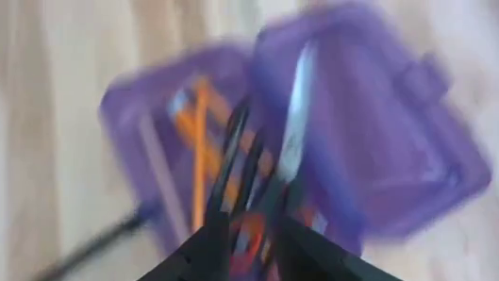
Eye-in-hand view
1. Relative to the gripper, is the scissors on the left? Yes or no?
no
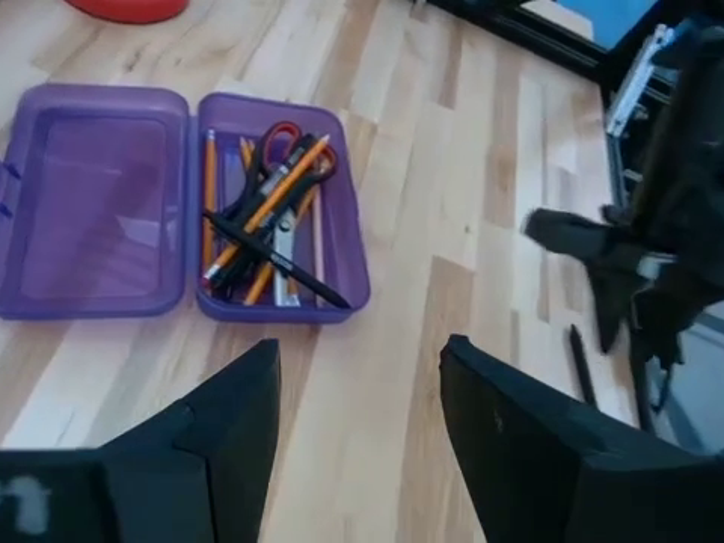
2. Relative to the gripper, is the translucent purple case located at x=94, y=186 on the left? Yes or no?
yes
